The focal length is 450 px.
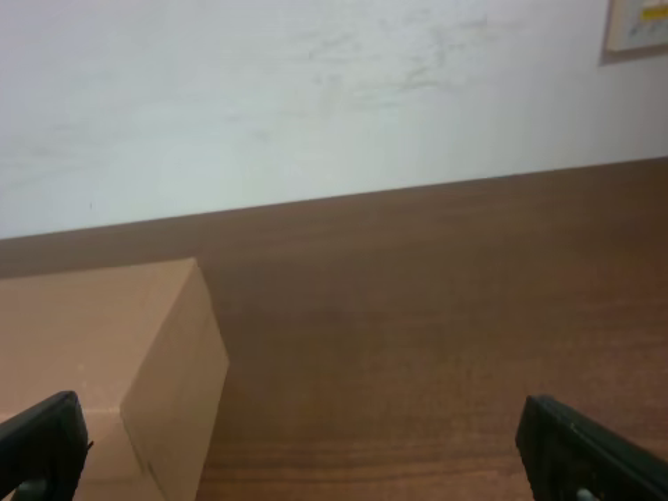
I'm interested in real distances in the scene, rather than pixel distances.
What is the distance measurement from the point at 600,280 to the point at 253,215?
1.316ft

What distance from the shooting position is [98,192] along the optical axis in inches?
24.23

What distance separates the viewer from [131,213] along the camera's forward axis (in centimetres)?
63.3

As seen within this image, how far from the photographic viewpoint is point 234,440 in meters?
0.295

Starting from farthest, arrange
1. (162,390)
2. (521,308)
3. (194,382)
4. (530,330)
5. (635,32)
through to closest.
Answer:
(635,32) → (521,308) → (530,330) → (194,382) → (162,390)

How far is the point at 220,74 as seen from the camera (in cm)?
54.5

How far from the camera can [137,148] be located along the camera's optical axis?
1.923 ft

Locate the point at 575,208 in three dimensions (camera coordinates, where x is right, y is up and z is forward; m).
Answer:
(0.267, 0.047, 0.517)

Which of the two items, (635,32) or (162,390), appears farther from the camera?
(635,32)

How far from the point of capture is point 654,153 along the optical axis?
61.2 centimetres

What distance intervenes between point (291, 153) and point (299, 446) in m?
0.403

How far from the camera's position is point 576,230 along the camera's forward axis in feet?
1.560

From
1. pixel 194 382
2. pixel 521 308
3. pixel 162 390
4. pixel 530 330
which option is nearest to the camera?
pixel 162 390

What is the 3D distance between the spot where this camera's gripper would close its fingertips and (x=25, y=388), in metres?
0.180

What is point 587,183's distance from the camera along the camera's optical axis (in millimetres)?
571

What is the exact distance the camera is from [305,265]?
477 millimetres

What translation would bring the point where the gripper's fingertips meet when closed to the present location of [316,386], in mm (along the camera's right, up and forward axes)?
(-7, -64, 234)

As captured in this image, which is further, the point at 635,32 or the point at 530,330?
the point at 635,32

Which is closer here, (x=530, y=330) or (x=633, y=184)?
(x=530, y=330)

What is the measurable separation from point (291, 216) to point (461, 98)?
259 millimetres

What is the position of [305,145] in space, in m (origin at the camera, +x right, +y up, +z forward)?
(-0.039, 0.138, 0.593)

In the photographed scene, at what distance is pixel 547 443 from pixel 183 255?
493mm

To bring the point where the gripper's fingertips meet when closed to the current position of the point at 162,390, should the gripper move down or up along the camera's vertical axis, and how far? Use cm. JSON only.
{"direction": "down", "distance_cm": 3.9}

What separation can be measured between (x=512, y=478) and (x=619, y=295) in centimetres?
20.2

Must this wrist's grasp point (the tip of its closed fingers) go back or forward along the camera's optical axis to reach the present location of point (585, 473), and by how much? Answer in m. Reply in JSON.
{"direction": "back", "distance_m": 0.018}

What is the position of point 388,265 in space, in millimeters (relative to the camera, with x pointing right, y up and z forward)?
(54, -15, 459)

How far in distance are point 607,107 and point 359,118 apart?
0.308 metres
